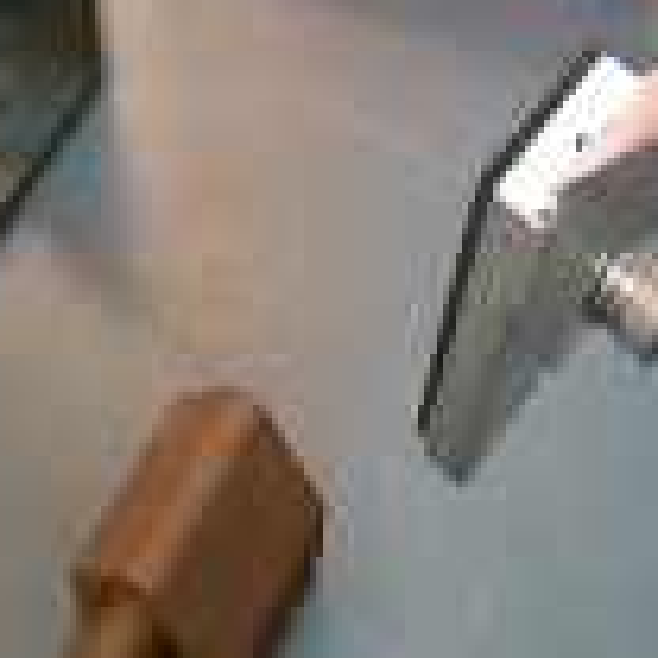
[request] Not the pixel distance, the real one: how far is point (439, 167) from point (85, 41)? A rough figure will do.
[reply] 0.11 m.
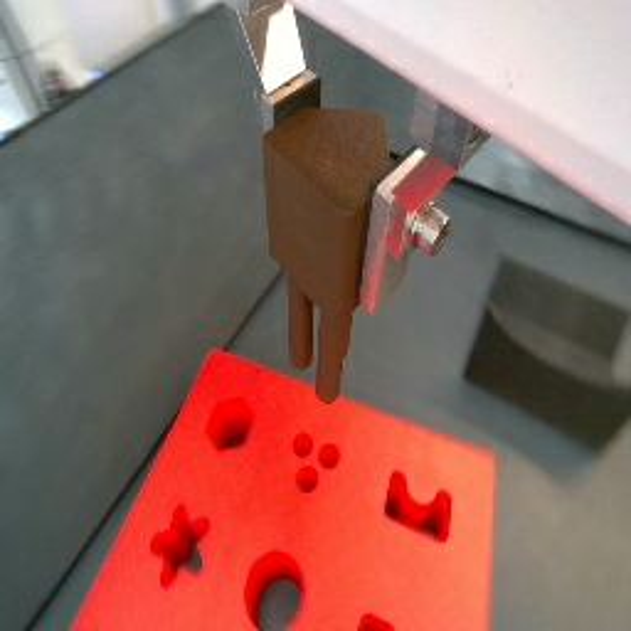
[request] Not the pixel distance, the real one: how far is point (338, 117) from point (605, 89)? A rough figure will do.
[reply] 0.09 m.
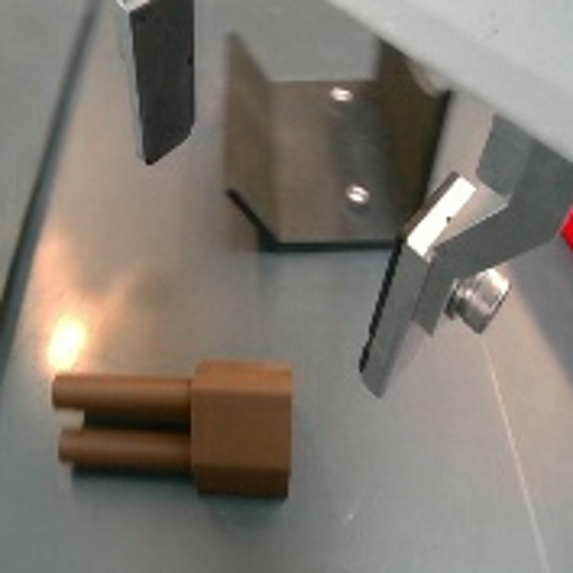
[request] Not the pixel distance, the real one: how far is point (322, 493) from point (263, 108)? A rough figure will do.
[reply] 0.20 m.
